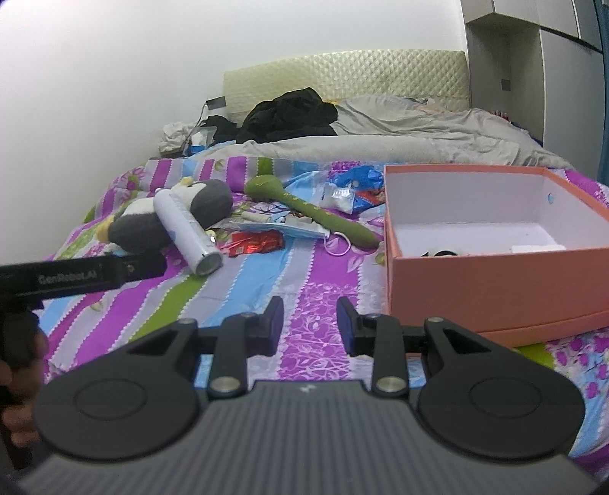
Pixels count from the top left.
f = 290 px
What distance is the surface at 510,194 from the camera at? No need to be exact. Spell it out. Forty-five centimetres.
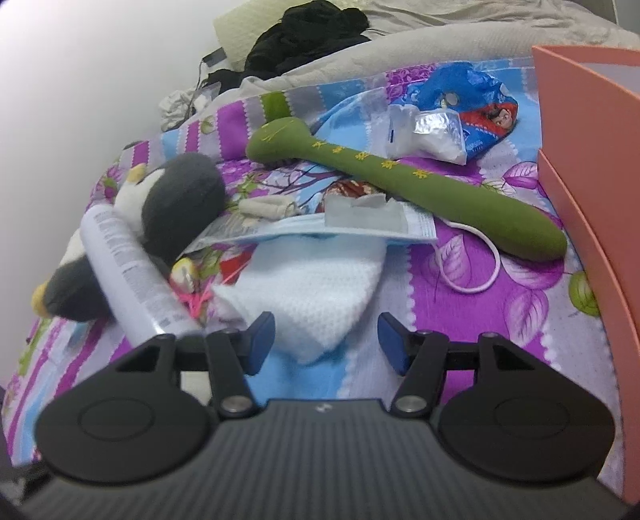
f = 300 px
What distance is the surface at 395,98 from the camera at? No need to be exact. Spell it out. Thirty-nine centimetres.
